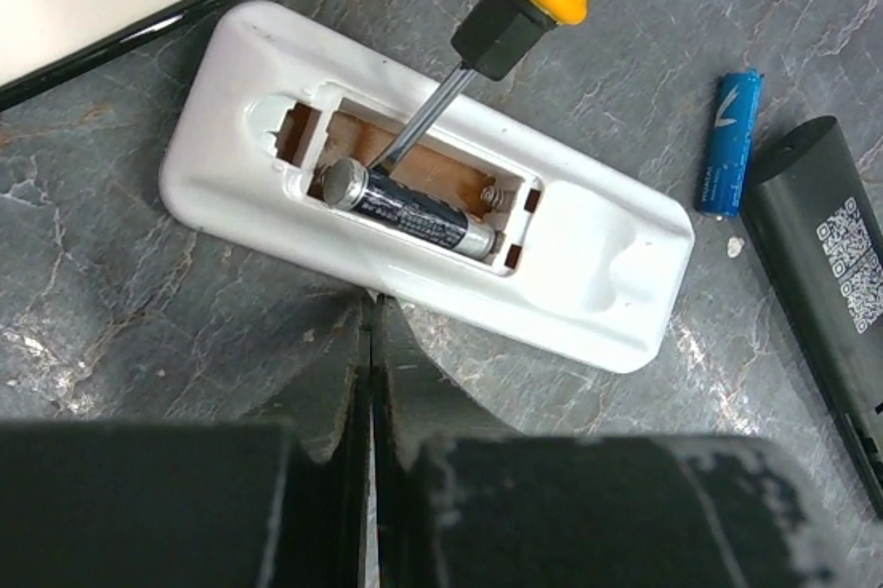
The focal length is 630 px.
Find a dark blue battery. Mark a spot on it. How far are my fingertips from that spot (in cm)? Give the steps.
Where the fingertips would meet: at (370, 316), depth ≈ 14.9 cm
Dark blue battery: at (739, 87), depth ≈ 18.0 cm
Ahead = object depth - fingertip depth = 18.0 - 14.9 = 3.1 cm
Right of the fingertips ≈ 10.6 cm
Down from the fingertips ≈ -6.2 cm
Total distance = √(ahead² + right² + down²) = √(3.1² + 10.6² + (-6.2)²) = 12.7 cm
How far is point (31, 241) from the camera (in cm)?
12.8
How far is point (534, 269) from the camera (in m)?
0.14
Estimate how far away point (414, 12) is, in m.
0.15
